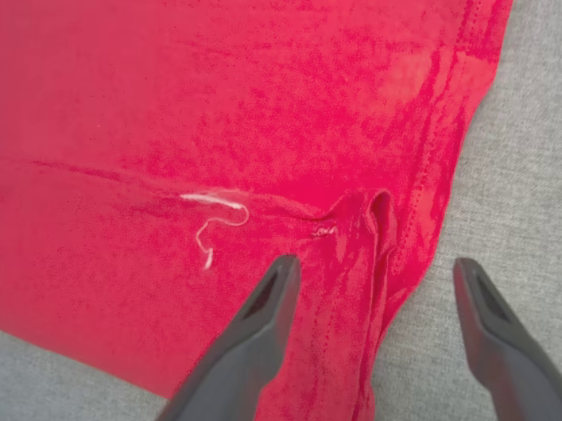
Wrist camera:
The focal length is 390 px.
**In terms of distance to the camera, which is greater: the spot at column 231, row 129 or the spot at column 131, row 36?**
The spot at column 131, row 36 is the farther one.

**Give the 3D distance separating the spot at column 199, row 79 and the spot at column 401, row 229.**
It comes to 4.5 inches.

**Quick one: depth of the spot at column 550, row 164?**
It's roughly 5.2 inches from the lens.

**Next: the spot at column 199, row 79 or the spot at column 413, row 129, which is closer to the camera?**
The spot at column 413, row 129 is nearer.

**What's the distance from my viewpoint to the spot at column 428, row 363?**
5.2 inches from the camera.

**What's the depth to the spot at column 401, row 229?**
Looks like 5.5 inches.

